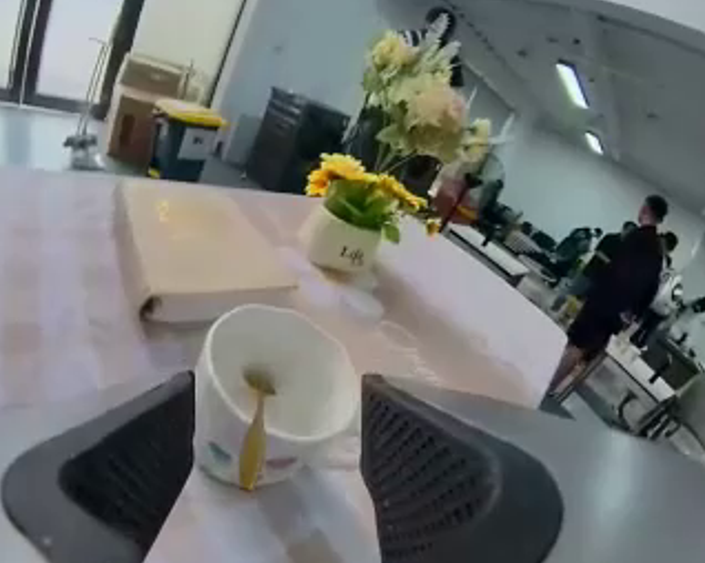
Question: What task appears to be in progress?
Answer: The gripper appears to be handling, or about to handle, the white cup or the gold-coloured utensil at the cup.

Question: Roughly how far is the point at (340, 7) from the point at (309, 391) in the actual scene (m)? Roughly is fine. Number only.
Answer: 3.7

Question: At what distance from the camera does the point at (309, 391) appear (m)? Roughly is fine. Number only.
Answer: 0.2

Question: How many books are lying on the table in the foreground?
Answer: There is one book on the table.

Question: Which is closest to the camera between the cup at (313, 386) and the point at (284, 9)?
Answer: cup at (313, 386)

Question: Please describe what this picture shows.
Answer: The picture shows a tilted view of a cloth-covered table holding a white cup with a gold-coloured utensil, a light-coloured book and potted flowers, with dark gripper jaws in the foreground and people in a large room behind.

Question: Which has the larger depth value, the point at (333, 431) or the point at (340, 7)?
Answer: point at (340, 7)

